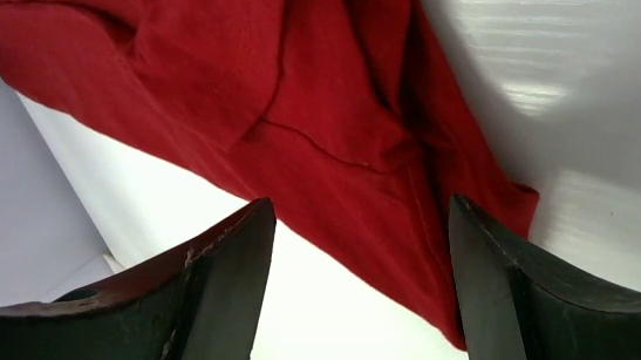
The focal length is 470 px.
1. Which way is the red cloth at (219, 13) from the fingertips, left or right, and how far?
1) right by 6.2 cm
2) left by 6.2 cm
2
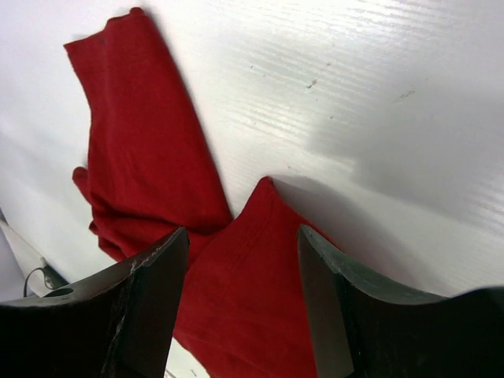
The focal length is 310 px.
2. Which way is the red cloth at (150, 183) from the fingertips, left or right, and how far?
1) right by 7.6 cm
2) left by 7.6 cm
2
